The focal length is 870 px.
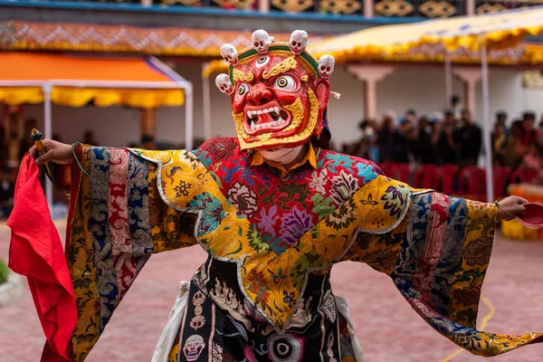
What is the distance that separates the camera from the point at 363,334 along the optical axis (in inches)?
215

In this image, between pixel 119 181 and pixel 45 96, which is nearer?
pixel 119 181

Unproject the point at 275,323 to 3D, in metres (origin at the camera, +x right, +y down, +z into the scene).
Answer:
(0.01, 0.49, 3.00)

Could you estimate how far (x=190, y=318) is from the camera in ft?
10.2

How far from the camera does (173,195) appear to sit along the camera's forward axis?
312 cm

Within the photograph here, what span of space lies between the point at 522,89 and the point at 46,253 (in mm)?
19479

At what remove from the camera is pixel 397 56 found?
17.5 metres

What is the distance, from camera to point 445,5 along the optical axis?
18734mm

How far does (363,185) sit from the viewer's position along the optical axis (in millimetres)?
3176

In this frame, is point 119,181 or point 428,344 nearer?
point 119,181

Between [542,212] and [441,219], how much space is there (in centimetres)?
37

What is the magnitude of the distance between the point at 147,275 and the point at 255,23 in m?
9.93

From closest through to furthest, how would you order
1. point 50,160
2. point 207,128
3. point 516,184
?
1. point 50,160
2. point 516,184
3. point 207,128

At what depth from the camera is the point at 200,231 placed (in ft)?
10.1

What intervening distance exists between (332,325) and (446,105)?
17.0m

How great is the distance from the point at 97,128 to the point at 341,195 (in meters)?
14.8

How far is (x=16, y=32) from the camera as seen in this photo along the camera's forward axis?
47.9ft

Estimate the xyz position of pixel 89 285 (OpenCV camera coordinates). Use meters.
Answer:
(-0.70, 0.40, 3.31)

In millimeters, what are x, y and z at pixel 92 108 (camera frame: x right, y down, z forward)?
(-3597, -1466, 17453)

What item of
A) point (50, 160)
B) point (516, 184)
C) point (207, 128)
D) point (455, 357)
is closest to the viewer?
point (50, 160)

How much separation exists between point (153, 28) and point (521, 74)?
32.0 ft

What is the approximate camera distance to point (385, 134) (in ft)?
42.0

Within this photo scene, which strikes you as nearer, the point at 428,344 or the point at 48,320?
the point at 48,320
